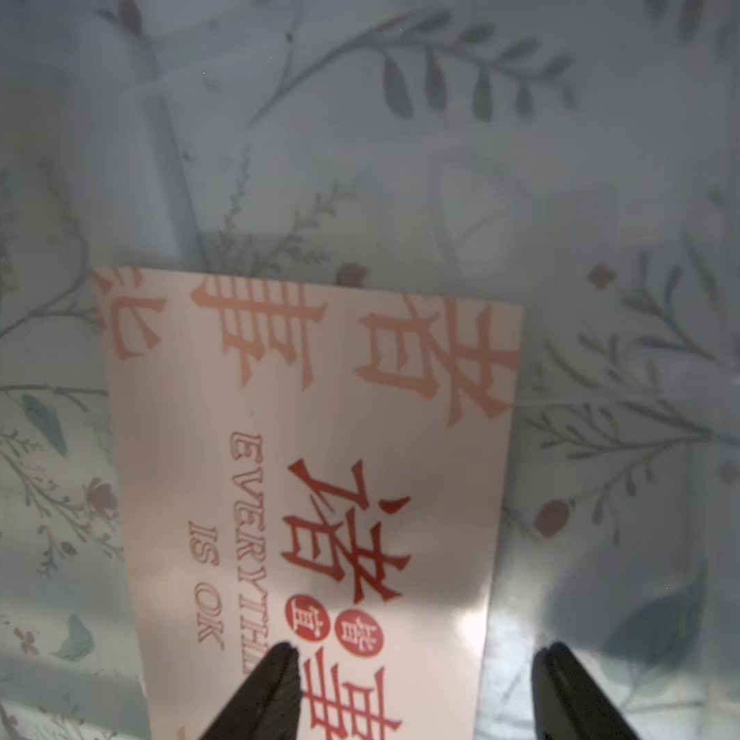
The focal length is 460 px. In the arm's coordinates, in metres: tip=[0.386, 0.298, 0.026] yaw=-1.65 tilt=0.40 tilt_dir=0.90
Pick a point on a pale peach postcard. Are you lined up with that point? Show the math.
Pale peach postcard: at (313, 411)
Spot straight below the gripper: (443, 629)
Offset right in the picture ≈ -0.029 m
Offset up in the picture ≈ 0.047 m
Picture right, in the arm's axes = (cos(yaw), sin(yaw)) = (cos(-1.65), sin(-1.65)) = (-0.079, -0.997)
Picture up, in the arm's axes = (-sin(yaw), cos(yaw)) = (0.997, -0.079)
Move = offset right × picture right + offset up × picture up = -0.029 × (-0.079, -0.997) + 0.047 × (0.997, -0.079) = (0.049, 0.025) m
Target = tip + move = (0.386, 0.298) + (0.049, 0.025) = (0.435, 0.323) m
Length of the move = √(0.049² + 0.025²) = 0.055 m
Lined up (within 0.02 m)? 0.055 ≥ 0.02, so no
